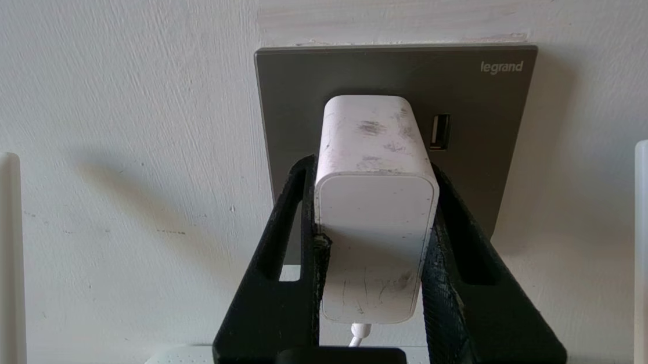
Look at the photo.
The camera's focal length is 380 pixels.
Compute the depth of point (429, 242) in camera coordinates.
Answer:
9 centimetres
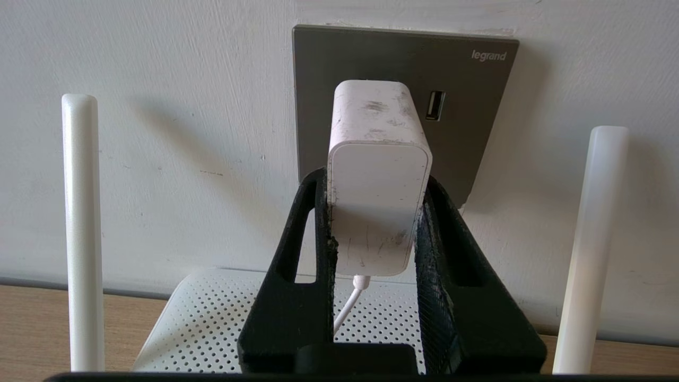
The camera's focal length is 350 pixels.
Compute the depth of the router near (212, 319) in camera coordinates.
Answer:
20 centimetres
